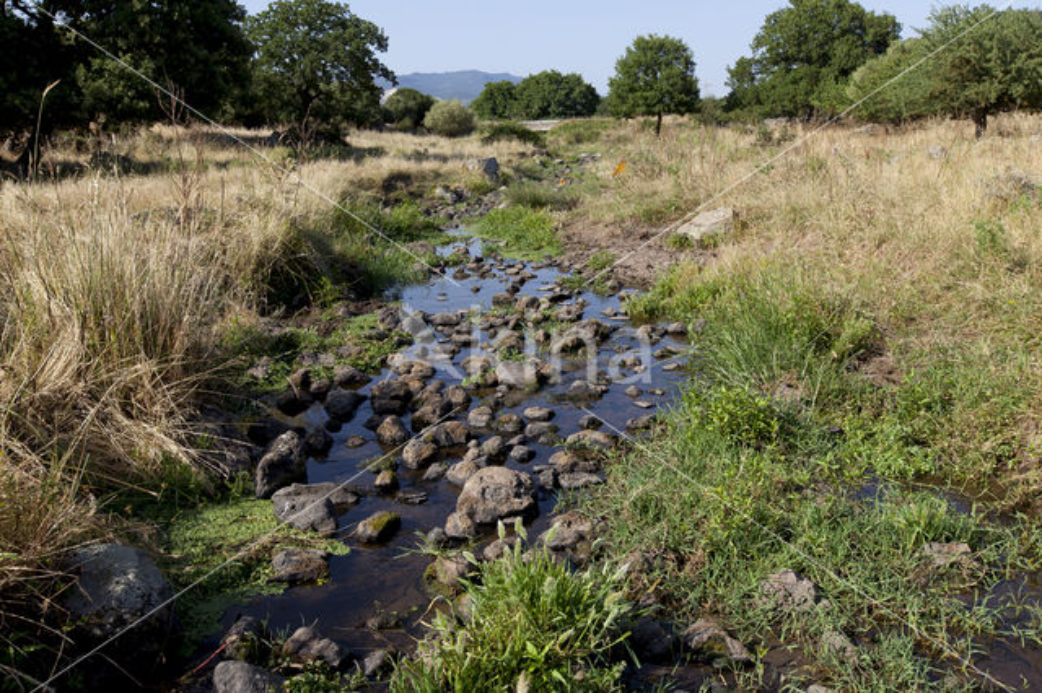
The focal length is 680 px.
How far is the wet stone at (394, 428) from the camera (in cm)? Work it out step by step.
Edge pixels: (375, 431), (408, 431)
Actual span ~ 25.0 cm
Apparent span = 408 - 375 = 33 px
Depth = focal length * actual span / apparent span = 680 * 25.0 / 33 = 515.2 cm
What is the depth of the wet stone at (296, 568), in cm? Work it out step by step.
Edge pixels: (270, 566), (329, 566)
Actual span ~ 30.2 cm
Apparent span = 329 - 270 = 59 px
Depth = focal length * actual span / apparent span = 680 * 30.2 / 59 = 348.1 cm
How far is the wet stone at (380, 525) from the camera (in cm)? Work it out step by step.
Edge pixels: (356, 540), (399, 514)
Actual span ~ 28.8 cm
Apparent span = sqrt((399 - 356)**2 + (540 - 514)**2) = 50 px
Depth = focal length * actual span / apparent span = 680 * 28.8 / 50 = 391.7 cm
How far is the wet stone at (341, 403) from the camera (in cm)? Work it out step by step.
Edge pixels: (324, 400), (364, 400)
Actual span ~ 32.5 cm
Apparent span = 364 - 324 = 40 px
Depth = focal length * actual span / apparent span = 680 * 32.5 / 40 = 552.5 cm
